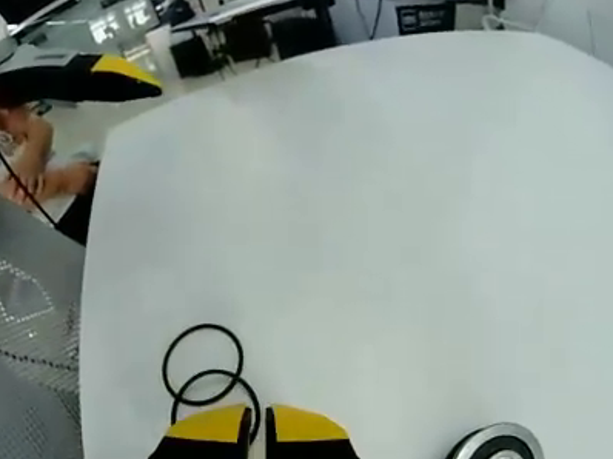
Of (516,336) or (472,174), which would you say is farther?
(472,174)

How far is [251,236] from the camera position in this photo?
0.201m

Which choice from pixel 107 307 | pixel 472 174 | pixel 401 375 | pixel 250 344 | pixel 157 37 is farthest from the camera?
pixel 157 37

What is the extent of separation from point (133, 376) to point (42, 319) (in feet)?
0.416

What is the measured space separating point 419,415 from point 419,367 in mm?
22

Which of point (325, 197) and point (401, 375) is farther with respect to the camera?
point (325, 197)

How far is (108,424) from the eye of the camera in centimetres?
11.8

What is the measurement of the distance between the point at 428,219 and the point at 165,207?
19.3 centimetres

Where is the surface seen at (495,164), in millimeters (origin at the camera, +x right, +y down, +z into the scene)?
(150, -52, 223)

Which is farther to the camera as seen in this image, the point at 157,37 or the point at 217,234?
the point at 157,37

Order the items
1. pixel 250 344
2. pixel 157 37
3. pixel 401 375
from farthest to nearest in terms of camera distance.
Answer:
pixel 157 37 > pixel 250 344 > pixel 401 375

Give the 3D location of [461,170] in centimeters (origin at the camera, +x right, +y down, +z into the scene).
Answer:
(11.6, -4.4, 22.1)

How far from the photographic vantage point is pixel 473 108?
292mm

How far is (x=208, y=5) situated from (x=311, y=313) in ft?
15.172

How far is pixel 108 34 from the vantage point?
3.659m

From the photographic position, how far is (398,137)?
0.858ft

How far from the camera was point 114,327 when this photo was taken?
0.162m

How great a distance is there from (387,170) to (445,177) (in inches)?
1.72

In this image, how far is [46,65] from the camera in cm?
13.7

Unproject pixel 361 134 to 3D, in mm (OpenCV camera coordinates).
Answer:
(49, -82, 272)

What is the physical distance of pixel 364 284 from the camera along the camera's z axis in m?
0.165

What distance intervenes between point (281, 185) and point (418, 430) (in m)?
0.181

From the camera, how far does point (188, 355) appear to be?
0.146 metres
